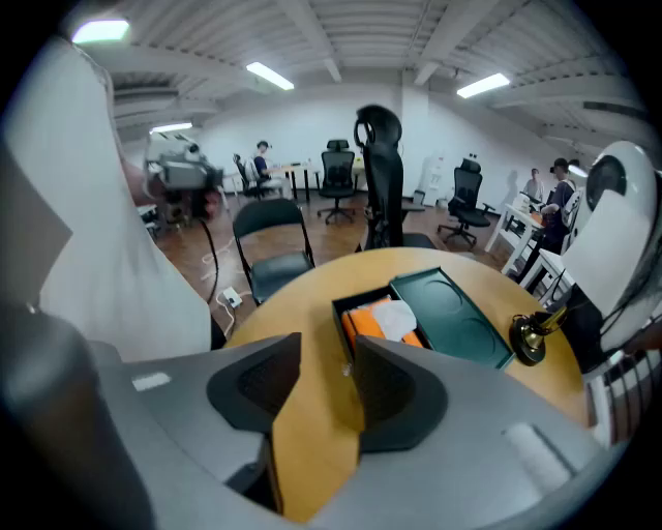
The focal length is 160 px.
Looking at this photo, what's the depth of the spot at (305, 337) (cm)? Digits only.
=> 28.1
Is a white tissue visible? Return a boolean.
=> true
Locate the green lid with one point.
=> (456, 315)
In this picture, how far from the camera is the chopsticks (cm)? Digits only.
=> can't see any chopsticks
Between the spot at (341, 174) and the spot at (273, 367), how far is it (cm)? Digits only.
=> 268.4
